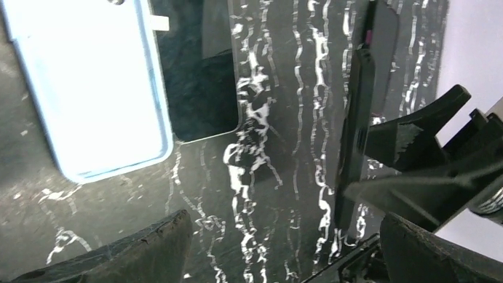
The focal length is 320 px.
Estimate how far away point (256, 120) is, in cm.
31.8
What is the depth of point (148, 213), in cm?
25.6
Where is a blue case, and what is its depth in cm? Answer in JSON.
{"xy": [89, 87], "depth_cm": 20.4}
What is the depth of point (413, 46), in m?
0.533
